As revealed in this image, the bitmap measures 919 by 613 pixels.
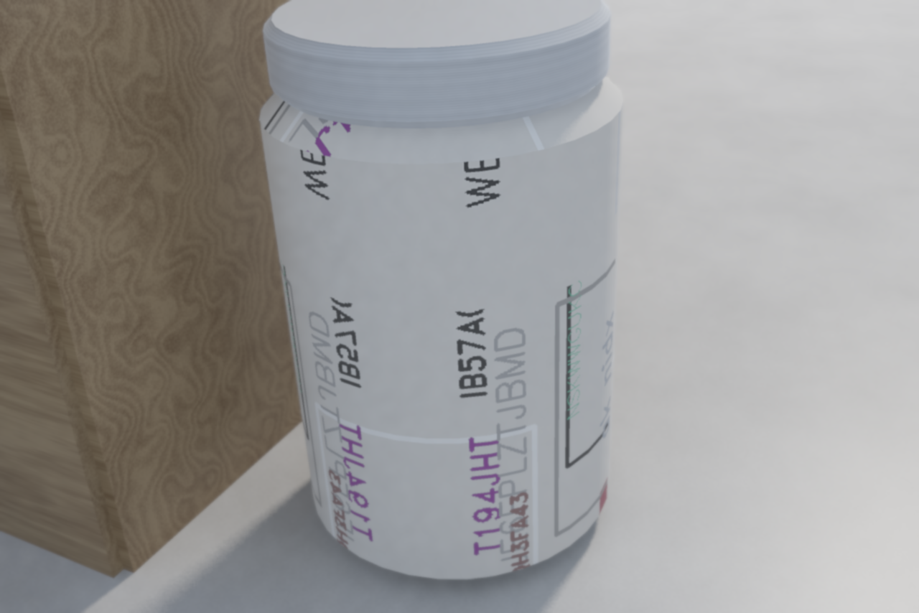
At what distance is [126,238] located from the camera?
224 mm

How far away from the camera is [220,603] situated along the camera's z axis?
0.238 m

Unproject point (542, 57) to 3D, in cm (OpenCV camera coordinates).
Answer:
(1.5, -4.6, 18.4)

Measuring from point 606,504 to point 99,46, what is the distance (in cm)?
16.4

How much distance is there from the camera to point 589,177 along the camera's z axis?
0.655 ft

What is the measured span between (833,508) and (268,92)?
180 millimetres

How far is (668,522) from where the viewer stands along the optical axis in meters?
0.256

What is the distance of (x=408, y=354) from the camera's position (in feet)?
0.672

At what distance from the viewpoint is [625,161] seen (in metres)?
0.480

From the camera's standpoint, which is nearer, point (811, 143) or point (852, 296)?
point (852, 296)

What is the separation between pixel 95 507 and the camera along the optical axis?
0.236m

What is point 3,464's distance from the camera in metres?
0.247

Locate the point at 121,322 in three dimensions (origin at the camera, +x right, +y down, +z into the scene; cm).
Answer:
(-7.6, 0.4, 22.8)

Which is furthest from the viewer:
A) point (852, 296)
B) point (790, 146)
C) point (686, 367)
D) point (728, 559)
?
point (790, 146)

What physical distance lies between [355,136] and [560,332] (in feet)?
0.194

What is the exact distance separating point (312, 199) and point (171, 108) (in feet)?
0.176

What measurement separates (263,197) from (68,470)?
0.273 feet

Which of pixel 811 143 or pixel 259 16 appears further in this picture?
pixel 811 143

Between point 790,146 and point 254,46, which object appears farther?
point 790,146

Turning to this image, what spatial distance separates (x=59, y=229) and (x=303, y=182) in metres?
0.053

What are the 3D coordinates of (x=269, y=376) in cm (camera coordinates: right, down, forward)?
(-5.3, 2.0, 28.3)

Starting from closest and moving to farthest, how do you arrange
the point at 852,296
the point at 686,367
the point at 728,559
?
1. the point at 728,559
2. the point at 686,367
3. the point at 852,296

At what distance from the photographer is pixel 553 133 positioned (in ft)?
0.626
